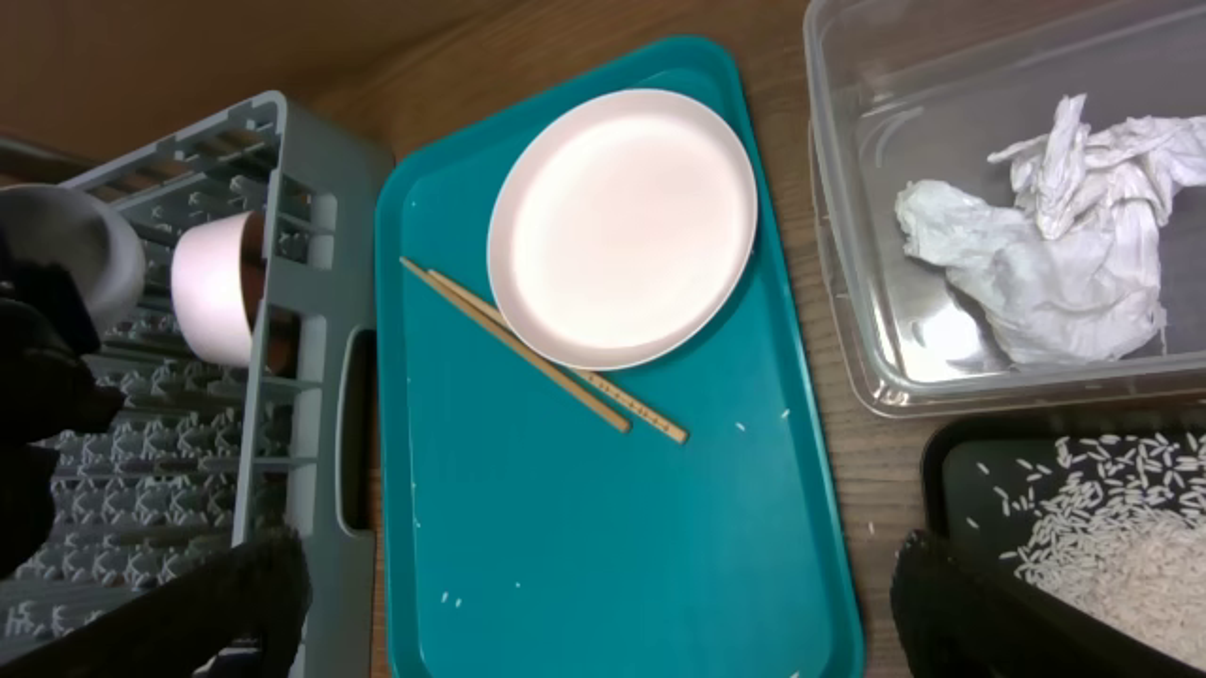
Distance, the plate near (x=626, y=208) to the white napkin near (x=1052, y=257) in cm? It's about 23.4 centimetres.
the plate near (x=626, y=208) how wide
Measure in cm. Somewhere near 18.7 centimetres.
Say which is nearer to the lens: the teal tray near (x=609, y=554) or the white napkin near (x=1052, y=257). The white napkin is nearer the lens.
